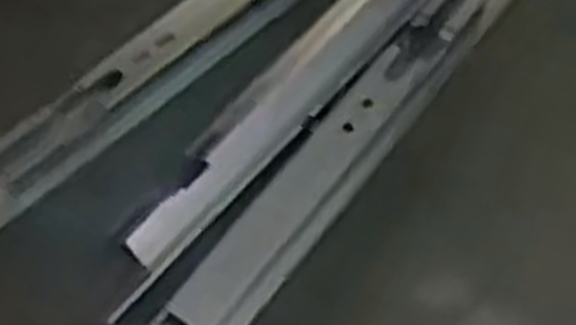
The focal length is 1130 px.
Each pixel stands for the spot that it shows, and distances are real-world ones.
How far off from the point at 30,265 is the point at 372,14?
0.156m

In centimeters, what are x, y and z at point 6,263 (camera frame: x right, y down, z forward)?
(-9.7, 3.5, 38.4)

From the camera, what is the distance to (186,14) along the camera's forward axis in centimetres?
42.0

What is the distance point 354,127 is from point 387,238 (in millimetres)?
41

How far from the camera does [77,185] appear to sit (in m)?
0.399

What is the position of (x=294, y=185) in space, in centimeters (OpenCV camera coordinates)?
(0.2, 0.8, 39.2)

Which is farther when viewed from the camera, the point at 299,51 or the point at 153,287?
the point at 299,51

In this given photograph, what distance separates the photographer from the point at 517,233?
15.50 inches

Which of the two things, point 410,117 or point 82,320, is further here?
point 410,117

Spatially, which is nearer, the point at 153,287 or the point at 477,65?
the point at 153,287

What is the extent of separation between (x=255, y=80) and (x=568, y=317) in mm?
133

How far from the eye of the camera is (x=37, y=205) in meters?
0.398

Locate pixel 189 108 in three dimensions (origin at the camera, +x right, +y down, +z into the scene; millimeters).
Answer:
(-35, -19, 405)

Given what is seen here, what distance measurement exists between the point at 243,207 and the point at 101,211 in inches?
1.99

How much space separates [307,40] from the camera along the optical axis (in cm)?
41.8

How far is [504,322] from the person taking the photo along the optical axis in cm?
37.9

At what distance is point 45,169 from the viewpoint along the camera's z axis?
401 mm

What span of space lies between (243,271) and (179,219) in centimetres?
2.8

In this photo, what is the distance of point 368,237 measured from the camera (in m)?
0.393

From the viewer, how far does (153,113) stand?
407 millimetres

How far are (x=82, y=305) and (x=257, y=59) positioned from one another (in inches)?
4.34
